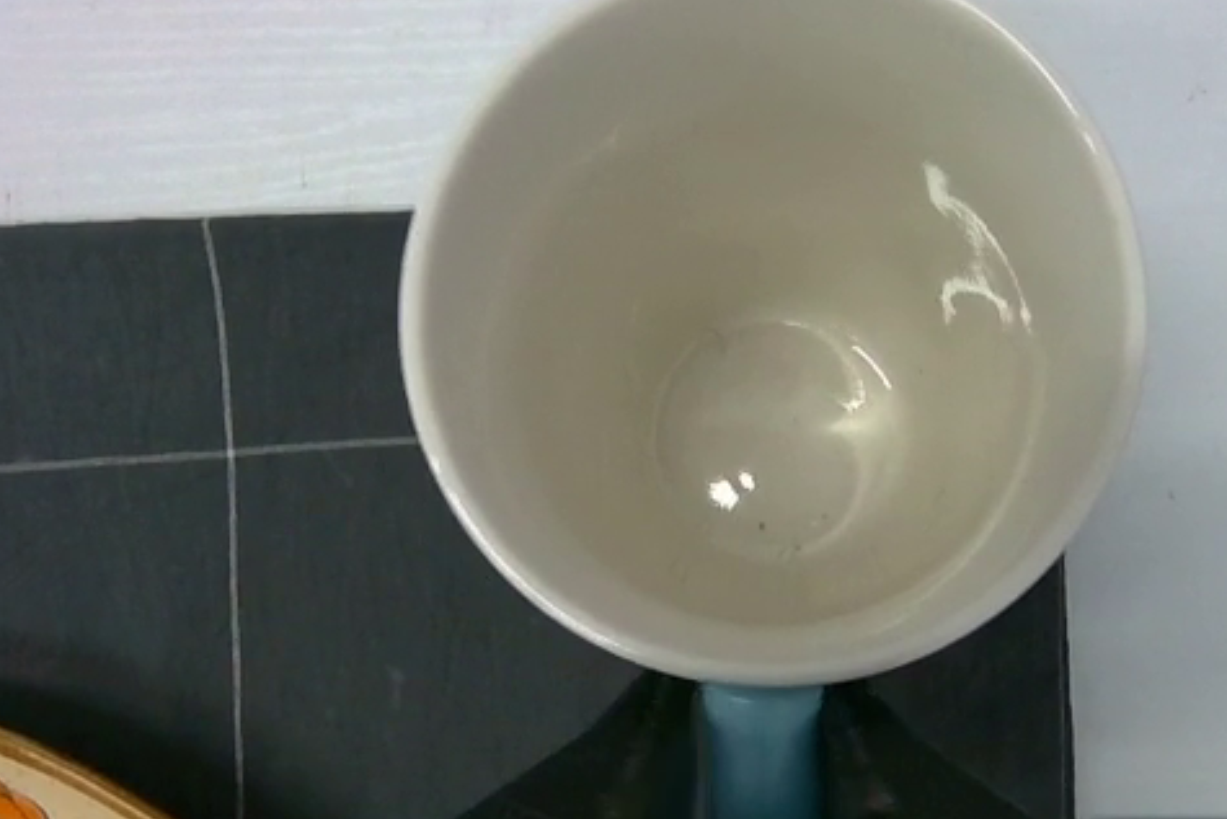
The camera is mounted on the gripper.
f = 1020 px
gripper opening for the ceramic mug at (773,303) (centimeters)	7.7
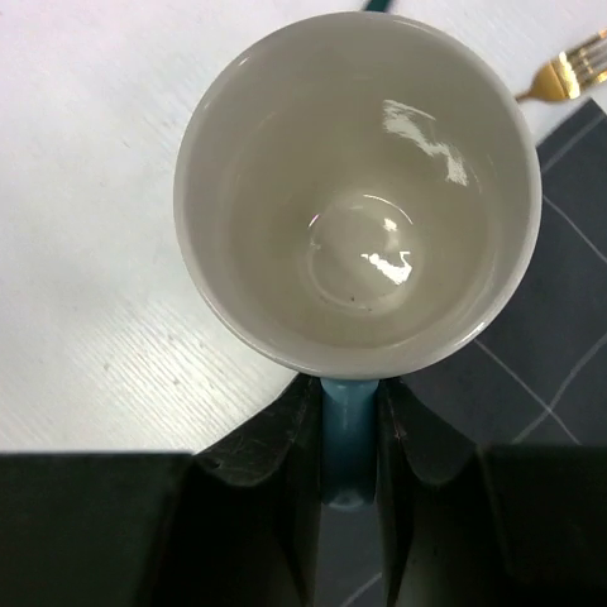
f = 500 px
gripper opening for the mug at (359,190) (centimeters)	7.9
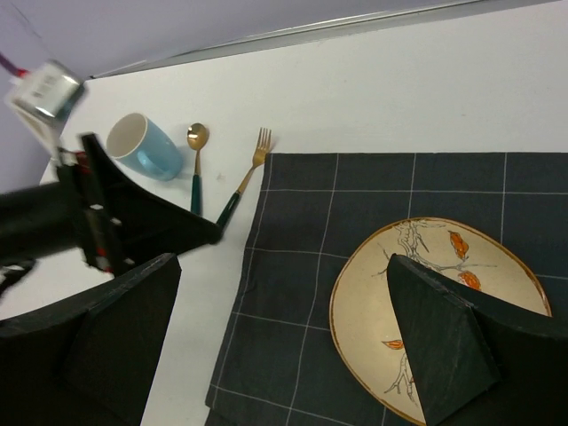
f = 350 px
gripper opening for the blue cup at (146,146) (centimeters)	7.4
